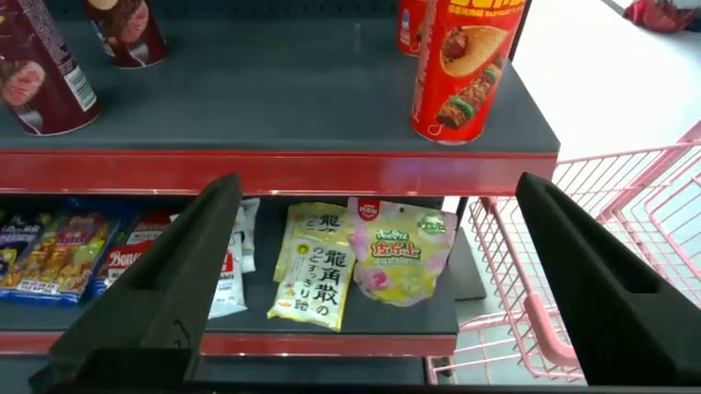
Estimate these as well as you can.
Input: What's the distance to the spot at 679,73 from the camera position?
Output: Roughly 2269 millimeters from the viewpoint.
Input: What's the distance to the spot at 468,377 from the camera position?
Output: Roughly 1035 millimeters from the viewpoint.
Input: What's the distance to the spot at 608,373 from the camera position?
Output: Roughly 78 millimeters from the viewpoint.
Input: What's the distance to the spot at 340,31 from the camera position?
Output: Roughly 491 millimeters from the viewpoint.
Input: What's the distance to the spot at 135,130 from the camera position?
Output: Roughly 326 millimeters from the viewpoint.
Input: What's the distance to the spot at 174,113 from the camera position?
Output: Roughly 347 millimeters from the viewpoint.
